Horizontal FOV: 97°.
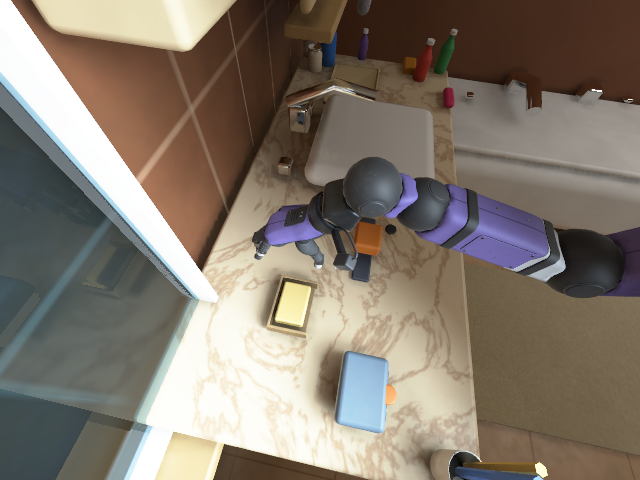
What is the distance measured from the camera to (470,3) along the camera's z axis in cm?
170.6

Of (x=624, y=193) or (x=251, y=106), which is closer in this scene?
(x=251, y=106)

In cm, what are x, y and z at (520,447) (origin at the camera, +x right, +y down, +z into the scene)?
(94.8, 98.1, 135.0)

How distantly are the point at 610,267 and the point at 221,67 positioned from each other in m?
0.917

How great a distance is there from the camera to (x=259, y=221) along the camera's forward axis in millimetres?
887

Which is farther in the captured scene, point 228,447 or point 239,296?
point 228,447

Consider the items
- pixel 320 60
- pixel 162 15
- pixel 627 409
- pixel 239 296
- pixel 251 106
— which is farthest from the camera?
pixel 627 409

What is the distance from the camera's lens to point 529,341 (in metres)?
1.602

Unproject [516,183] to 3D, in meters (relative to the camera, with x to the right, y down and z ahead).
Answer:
(1.186, -0.341, 1.723)

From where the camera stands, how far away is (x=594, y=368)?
1.539m

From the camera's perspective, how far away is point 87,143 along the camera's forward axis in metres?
0.317

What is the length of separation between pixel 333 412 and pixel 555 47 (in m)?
2.457

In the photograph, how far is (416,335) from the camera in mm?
721

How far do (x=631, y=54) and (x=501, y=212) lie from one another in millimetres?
2431

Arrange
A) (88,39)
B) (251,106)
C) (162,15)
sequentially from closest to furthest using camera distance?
(162,15) → (88,39) → (251,106)

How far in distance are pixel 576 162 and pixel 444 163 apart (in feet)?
3.712

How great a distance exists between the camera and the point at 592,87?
6.094 ft

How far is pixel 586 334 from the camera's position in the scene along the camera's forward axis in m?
1.637

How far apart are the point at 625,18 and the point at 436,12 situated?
3.415 ft

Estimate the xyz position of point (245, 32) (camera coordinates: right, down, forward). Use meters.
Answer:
(-0.230, -0.639, 0.880)

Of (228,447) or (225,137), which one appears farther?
(228,447)

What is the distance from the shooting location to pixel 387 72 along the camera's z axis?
1394mm

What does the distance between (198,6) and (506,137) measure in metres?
1.892
